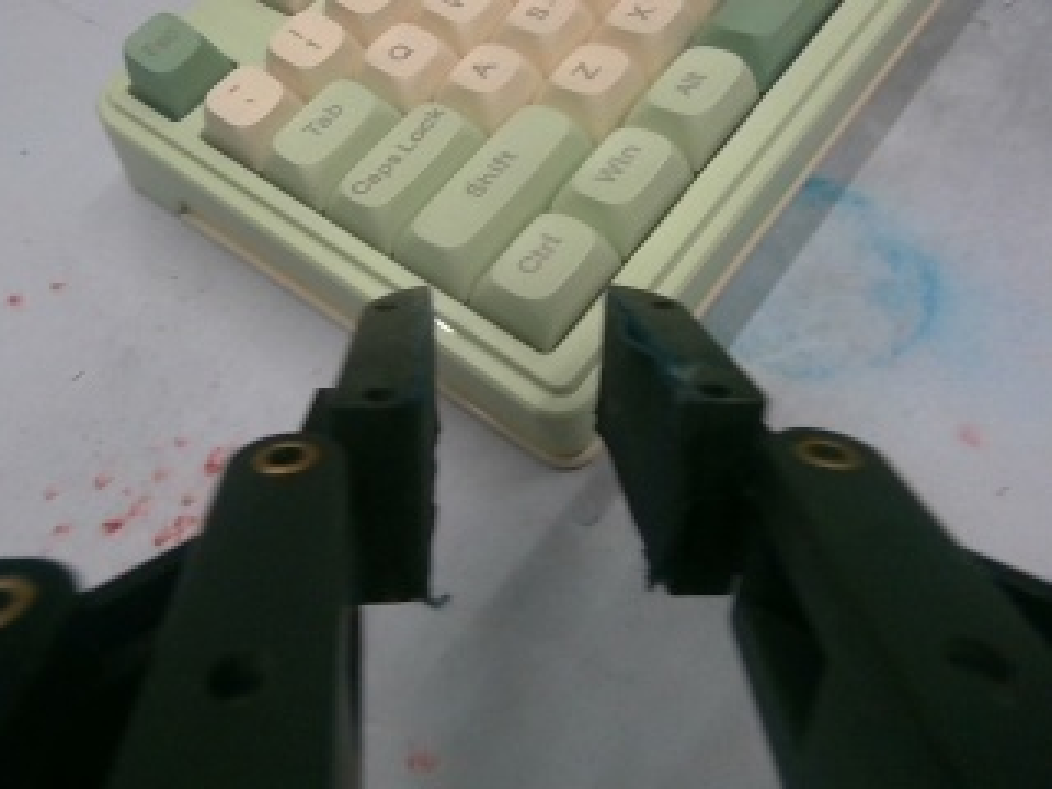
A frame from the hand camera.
Would you mind estimating how wide the Ctrl key at (544, 281) is, in meters? Answer in JSON.
Answer: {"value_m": 0.023}
I'd like the distance from the camera to the Ctrl key at (544, 281). Answer in meters. Answer in JSON.
Answer: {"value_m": 0.120}
